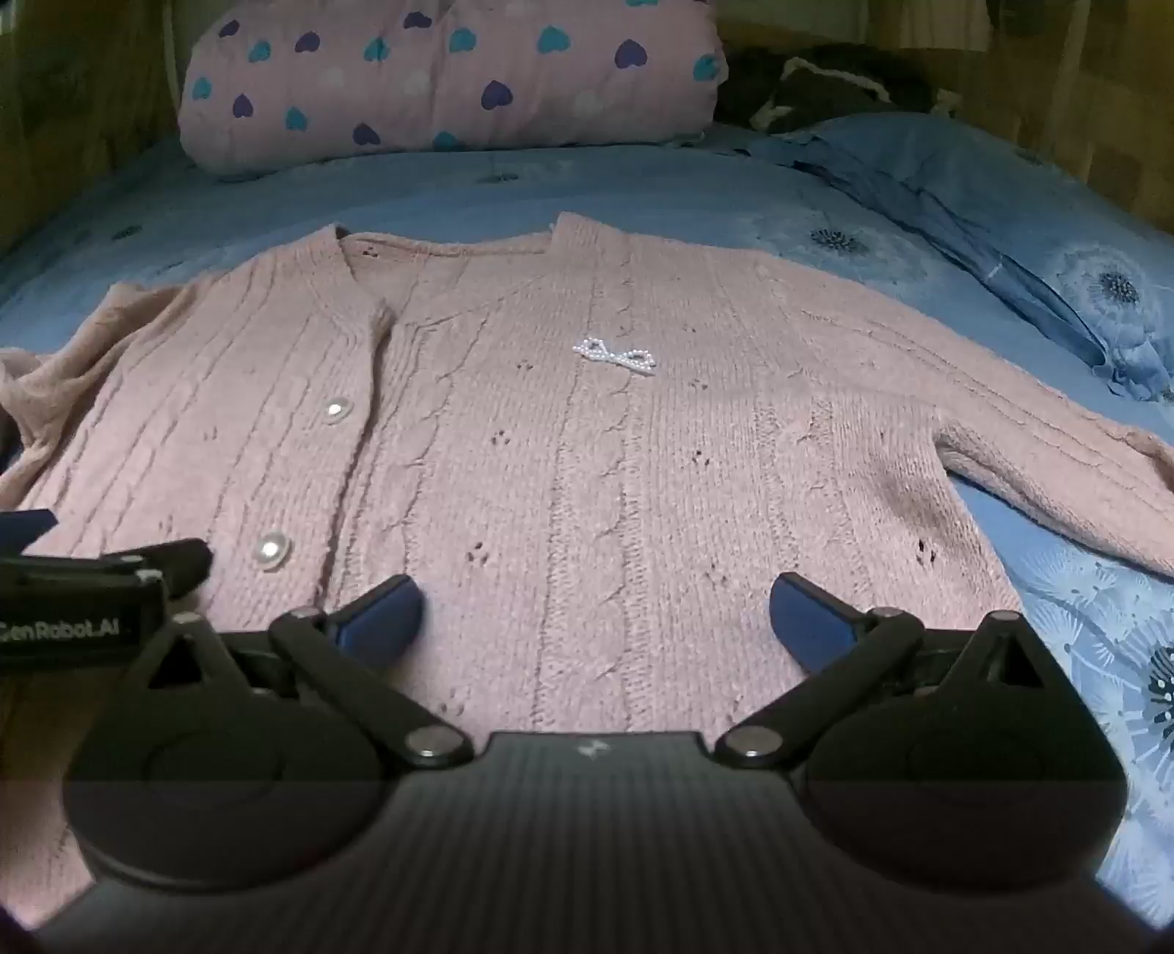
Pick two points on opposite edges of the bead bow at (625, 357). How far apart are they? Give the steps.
Real span ≈ 3.9 cm
Edge pixels: (576, 344), (656, 366)
Span in pixels = √((656 − 576)² + (366 − 344)²) = 83 px
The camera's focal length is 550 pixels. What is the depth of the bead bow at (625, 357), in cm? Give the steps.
Distance = focal length × real span ÷ span in pixels = 550 × 3.9 ÷ 83 = 25.8 cm
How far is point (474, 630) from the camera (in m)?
0.144
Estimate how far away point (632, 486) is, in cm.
18.3
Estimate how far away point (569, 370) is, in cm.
23.3
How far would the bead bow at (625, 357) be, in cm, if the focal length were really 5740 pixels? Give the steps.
Distance = focal length × real span ÷ span in pixels = 5740 × 3.9 ÷ 83 = 269.7 cm
